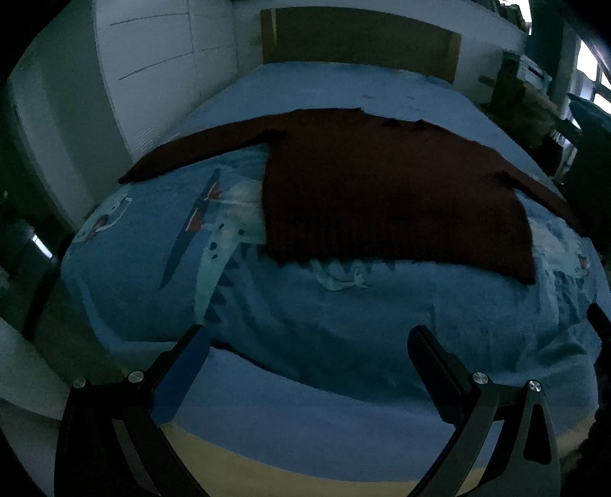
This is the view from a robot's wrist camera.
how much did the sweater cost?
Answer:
can't tell from the photo
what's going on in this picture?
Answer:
a dim bedroom is seen from above a gripper's two black fingers, with a dark red long-sleeved sweater spread out on a blue patterned bed.
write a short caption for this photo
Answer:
a dark red sweater laid out on a bed with blue bedding.
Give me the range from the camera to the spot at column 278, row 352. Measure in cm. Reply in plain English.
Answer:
Close to 22.1 centimeters.
